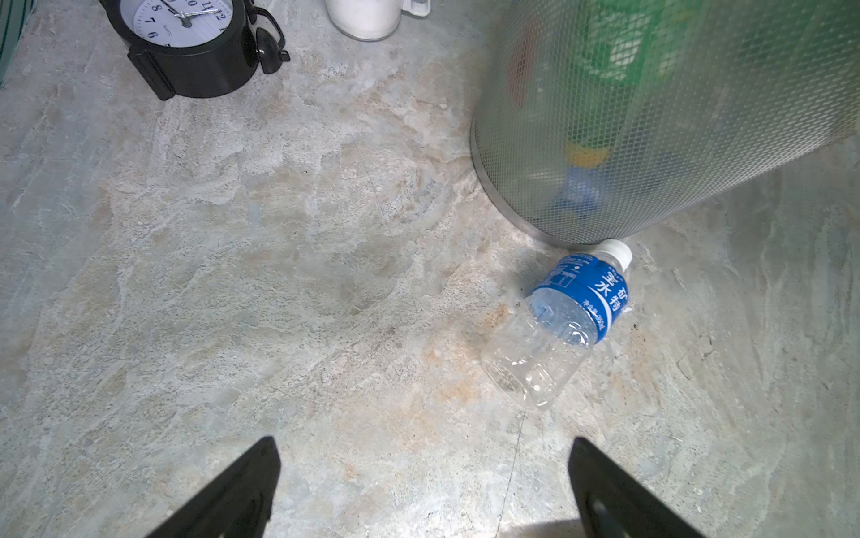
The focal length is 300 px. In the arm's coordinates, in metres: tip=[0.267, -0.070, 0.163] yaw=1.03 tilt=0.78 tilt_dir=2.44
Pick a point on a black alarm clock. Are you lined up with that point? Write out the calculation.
Black alarm clock: pixel (195, 49)
Where the gripper would land, going straight down: (389, 407)
Offset right in the picture ≈ -0.172 m
Offset up in the picture ≈ 0.267 m
Picture right, in the arm's axes = (cos(yaw), sin(yaw)) = (cos(1.03), sin(1.03)) = (0.515, 0.857)
Picture up, in the arm's axes = (-sin(yaw), cos(yaw)) = (-0.857, 0.515)
Move = offset right × picture right + offset up × picture up = -0.172 × (0.515, 0.857) + 0.267 × (-0.857, 0.515) = (-0.317, -0.010) m
Target = tip + move = (0.267, -0.070) + (-0.317, -0.010) = (-0.050, -0.080) m
Length of the move = √((-0.317)² + (-0.010)²) = 0.317 m
Lined up (within 0.02 m)? 0.317 ≥ 0.02, so no
